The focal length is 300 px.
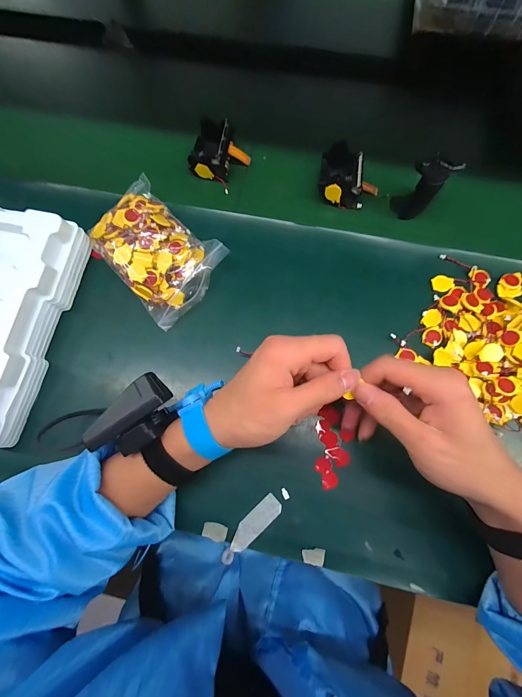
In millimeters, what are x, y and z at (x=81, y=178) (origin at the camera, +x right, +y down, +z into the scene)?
(-879, -830, 1486)

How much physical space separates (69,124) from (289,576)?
1737 millimetres

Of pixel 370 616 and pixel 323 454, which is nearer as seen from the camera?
pixel 323 454

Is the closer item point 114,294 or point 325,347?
point 325,347

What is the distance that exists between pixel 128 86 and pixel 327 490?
1723mm

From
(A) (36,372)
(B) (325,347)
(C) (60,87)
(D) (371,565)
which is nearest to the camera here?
(B) (325,347)

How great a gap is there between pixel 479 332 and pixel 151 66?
1637 millimetres

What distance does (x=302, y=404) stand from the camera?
216mm

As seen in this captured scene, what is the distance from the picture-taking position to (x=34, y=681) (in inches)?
7.65

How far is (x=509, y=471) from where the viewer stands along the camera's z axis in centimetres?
21.3

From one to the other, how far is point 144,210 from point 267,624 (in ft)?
1.623

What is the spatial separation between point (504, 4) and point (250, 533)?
73.9 cm

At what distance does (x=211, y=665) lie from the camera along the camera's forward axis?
24.6 centimetres

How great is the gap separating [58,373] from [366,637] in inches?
20.10

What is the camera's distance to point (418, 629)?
2.202 ft

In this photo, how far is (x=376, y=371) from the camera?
0.235 m

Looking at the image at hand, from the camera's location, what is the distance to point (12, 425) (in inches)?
12.21

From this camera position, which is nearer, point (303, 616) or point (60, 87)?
point (303, 616)

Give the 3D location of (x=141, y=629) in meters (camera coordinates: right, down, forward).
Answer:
(-0.100, 0.234, 0.253)

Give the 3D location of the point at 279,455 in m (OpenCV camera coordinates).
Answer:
(0.019, 0.111, 0.317)

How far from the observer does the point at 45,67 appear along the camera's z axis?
1.065 meters

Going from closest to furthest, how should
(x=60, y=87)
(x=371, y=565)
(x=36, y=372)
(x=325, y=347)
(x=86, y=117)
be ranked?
1. (x=325, y=347)
2. (x=371, y=565)
3. (x=36, y=372)
4. (x=60, y=87)
5. (x=86, y=117)

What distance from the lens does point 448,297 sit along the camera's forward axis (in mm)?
339
